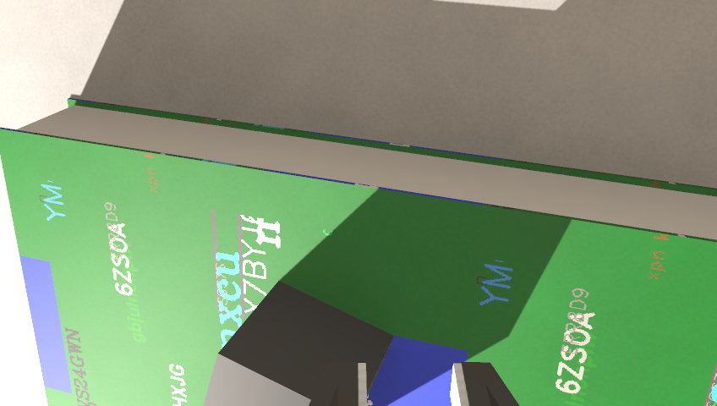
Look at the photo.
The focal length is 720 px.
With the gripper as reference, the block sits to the left.
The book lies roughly 3.9 cm from the fingertips.
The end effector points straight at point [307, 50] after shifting 2.0 cm left and 3.2 cm up.
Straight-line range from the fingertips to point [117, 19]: 12.0 cm.
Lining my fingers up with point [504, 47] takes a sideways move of 2.3 cm right.
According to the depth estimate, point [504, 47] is 15.6 cm from the camera.
